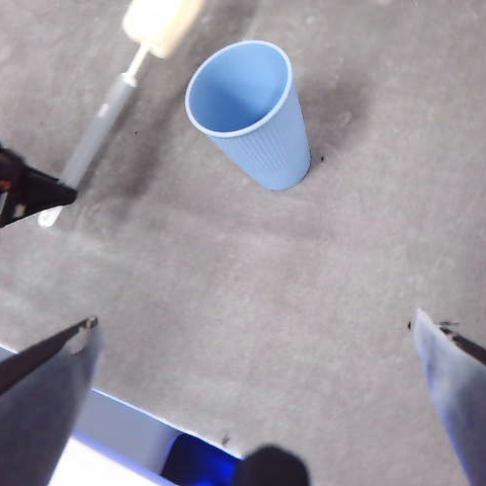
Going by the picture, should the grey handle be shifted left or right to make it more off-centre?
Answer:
left
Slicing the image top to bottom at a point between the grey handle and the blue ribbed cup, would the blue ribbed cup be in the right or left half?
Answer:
right
